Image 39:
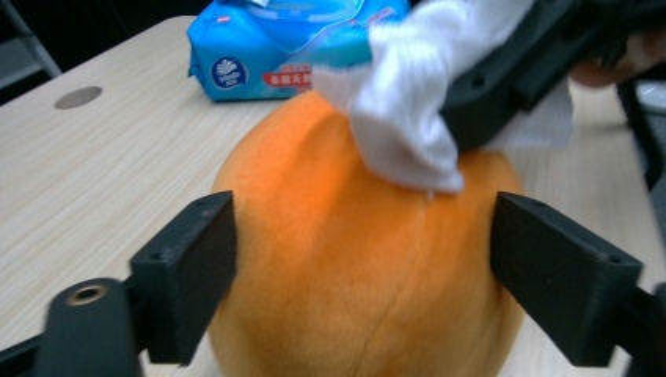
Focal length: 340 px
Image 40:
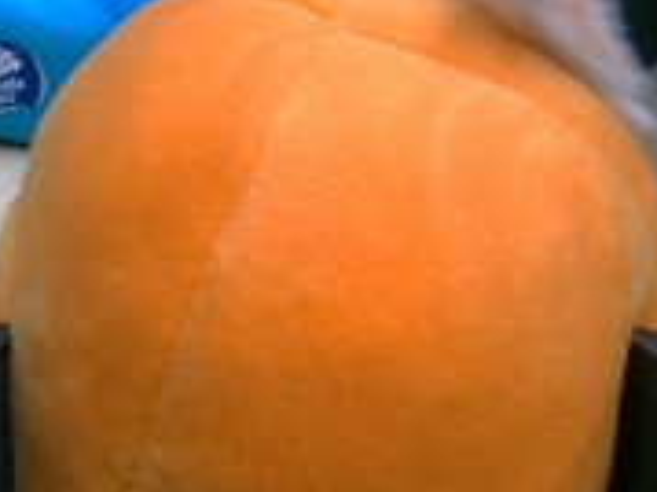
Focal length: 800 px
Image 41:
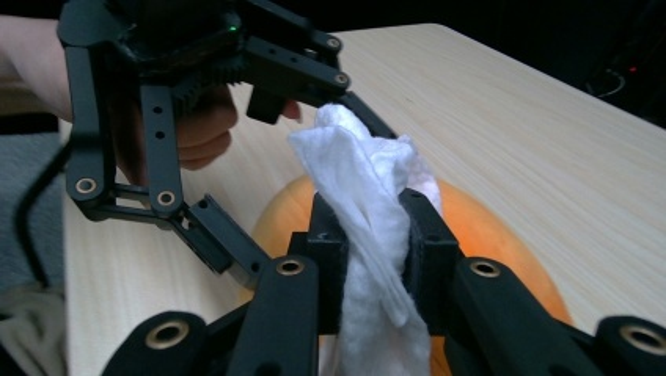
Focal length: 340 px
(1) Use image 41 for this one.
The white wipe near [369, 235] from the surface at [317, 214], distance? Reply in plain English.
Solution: They're about 1.6 cm apart.
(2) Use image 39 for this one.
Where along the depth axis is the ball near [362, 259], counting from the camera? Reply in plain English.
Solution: It's 7.7 cm away.
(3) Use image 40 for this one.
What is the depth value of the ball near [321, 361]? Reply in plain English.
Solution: 7.3 cm.
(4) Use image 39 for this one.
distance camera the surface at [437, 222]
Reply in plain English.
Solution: Depth: 8.0 cm.
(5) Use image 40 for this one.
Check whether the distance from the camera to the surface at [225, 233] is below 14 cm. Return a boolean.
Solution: True
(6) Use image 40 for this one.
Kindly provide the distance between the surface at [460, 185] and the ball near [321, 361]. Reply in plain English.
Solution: I get 2.2 cm.
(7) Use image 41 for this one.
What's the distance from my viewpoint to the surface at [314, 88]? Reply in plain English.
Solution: Maybe 16.3 cm.
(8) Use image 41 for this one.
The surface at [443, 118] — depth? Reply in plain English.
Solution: Looks like 37.9 cm.
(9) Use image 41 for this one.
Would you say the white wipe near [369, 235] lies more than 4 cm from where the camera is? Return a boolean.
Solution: True
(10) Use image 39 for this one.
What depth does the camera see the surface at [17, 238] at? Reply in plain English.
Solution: 23.3 cm from the camera.
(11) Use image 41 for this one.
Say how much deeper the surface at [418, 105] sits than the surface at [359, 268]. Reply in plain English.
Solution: Around 31.9 cm, I think.
